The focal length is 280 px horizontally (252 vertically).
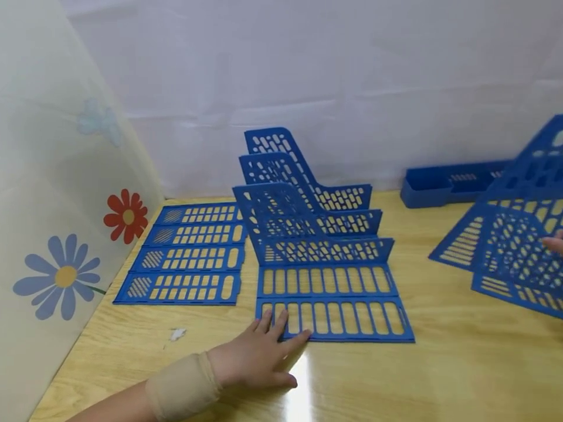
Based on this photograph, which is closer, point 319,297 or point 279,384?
point 279,384

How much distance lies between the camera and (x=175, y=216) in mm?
736

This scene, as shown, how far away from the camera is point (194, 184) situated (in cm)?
72.2

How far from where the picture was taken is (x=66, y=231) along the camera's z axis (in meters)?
0.49

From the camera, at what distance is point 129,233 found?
2.159ft

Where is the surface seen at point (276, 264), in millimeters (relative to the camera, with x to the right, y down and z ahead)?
(-10, 123, 578)

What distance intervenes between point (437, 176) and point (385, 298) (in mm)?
324

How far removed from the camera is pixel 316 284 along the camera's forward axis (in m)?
0.54

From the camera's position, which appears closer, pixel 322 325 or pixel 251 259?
pixel 322 325

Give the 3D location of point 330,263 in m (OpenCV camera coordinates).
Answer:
(0.095, 0.115, 0.559)

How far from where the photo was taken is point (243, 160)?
0.46m

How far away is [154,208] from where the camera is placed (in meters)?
0.76

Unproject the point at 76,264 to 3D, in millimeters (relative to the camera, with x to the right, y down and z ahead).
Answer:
(-400, 116, 504)

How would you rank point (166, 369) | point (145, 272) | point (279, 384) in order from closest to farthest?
point (166, 369), point (279, 384), point (145, 272)

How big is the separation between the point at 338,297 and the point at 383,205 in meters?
0.31

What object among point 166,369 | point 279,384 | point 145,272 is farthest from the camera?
point 145,272

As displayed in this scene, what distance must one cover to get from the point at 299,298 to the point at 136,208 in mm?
475

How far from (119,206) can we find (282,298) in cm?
44.3

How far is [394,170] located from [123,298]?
680mm

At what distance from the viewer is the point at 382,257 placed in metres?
0.55

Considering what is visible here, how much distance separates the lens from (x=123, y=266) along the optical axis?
0.61m

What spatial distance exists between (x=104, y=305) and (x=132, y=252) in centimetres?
14.7

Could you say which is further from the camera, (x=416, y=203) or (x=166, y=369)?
(x=416, y=203)
